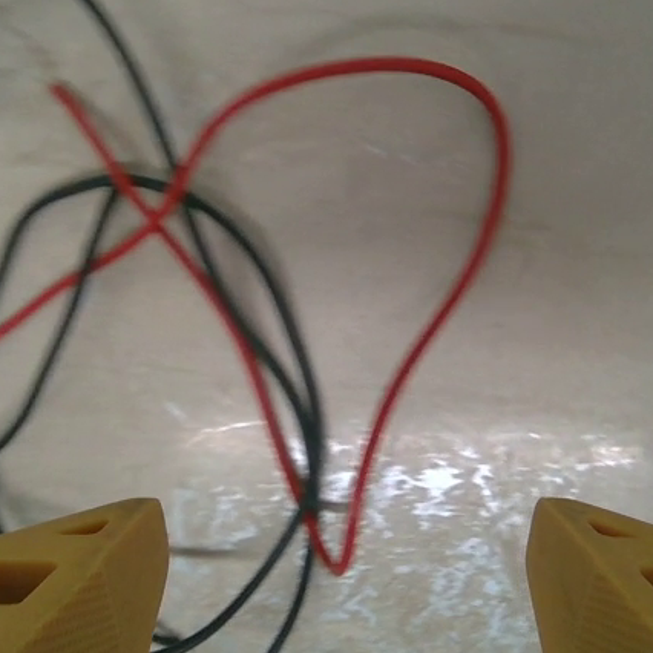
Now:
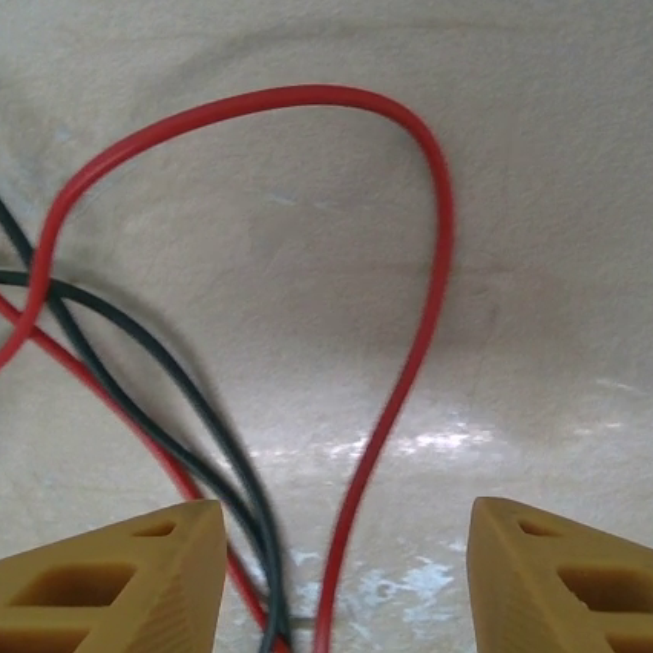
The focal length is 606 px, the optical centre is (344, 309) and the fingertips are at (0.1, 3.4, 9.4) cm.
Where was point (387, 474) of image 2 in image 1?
[420, 384]
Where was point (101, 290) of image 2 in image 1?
[217, 203]
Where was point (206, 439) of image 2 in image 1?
[277, 337]
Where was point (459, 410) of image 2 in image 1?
[487, 336]
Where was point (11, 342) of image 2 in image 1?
[135, 236]
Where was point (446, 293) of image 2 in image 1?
[492, 240]
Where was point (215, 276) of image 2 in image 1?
[309, 204]
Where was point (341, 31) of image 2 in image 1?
[443, 24]
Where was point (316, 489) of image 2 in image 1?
[360, 391]
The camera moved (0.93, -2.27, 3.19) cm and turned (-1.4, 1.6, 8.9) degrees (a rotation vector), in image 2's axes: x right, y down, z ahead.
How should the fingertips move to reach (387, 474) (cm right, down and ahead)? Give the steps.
Same point in image 1: (420, 384)
Lens distortion: small
With the camera's turn undone = (420, 384) rotated by (1.4, -1.6, -8.9) degrees = (412, 358)
Shift in y = 358 - 474 = -116 px
Pixels from centre = 358 - 309 = 49 px
Depth = (focal length * move down - pixels from centre * move ahead) / shift = (606 * (-2.27) - 49 * 3.19) / (-116) = (-1375.62 - 156.31) / (-116) = -1531.93 / (-116) = 13.2 cm
Right of the camera = (x - centre x) * depth / focal length = (387 - 344) * 13.2 / 606 = 0.9 cm
Down from the camera = (y - centre y) * depth / focal length = (474 - 309) * 13.2 / 606 = 3.6 cm
From the fingertips = (right, down, depth) - fingertips = (0.9, 3.6, 13.2) - (0.1, 3.4, 9.4) = (0.8, 0.2, 3.8) cm
Would closing now pinch that exact spot? no
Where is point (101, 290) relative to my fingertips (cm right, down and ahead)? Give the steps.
Same point in image 1: (217, 203)
Lens distortion: small
With the camera's turn undone = (217, 203) rotated by (1.4, -1.6, -8.9) degrees = (182, 209)
Shift in x = 182 - 101 = 81 px
Pixels from centre = 182 - 344 = -162 px
Depth = (focal length * move right - pixels from centre * move ahead) / shift = (606 * 0.93 - (-162) * 3.19) / 81 = (563.58 - (-516.78)) / 81 = 1080.36 / 81 = 13.3 cm
Right of the camera = (x - centre x) * depth / focal length = (101 - 344) * 13.3 / 606 = -5.3 cm
Down from the camera = (y - centre y) * depth / focal length = (290 - 309) * 13.3 / 606 = -0.4 cm
From the fingertips = (right, down, depth) - fingertips = (-5.3, -0.4, 13.3) - (0.1, 3.4, 9.4) = (-5.4, -3.8, 3.9) cm
Would closing now pinch that exact spot? no
